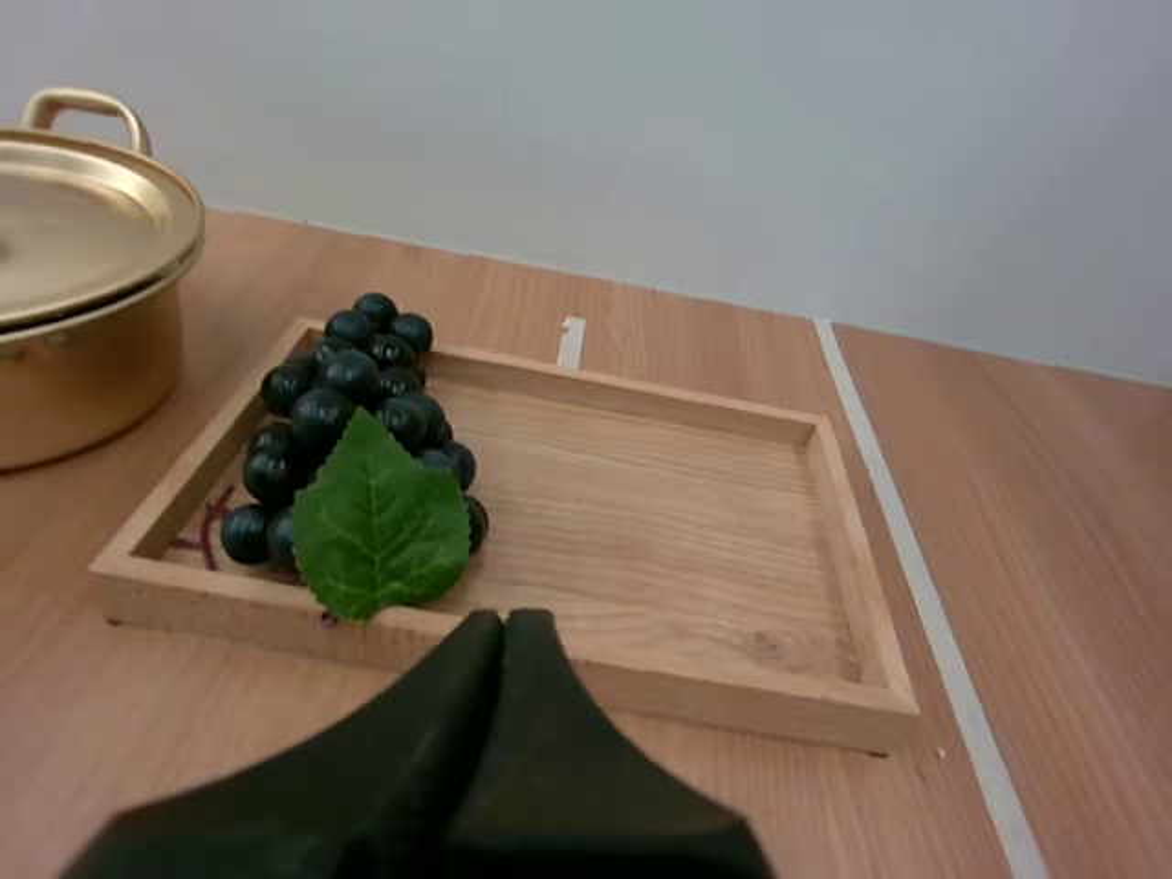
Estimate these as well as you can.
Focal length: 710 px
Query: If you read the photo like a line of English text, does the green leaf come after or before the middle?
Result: before
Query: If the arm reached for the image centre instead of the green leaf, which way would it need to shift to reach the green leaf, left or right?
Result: left
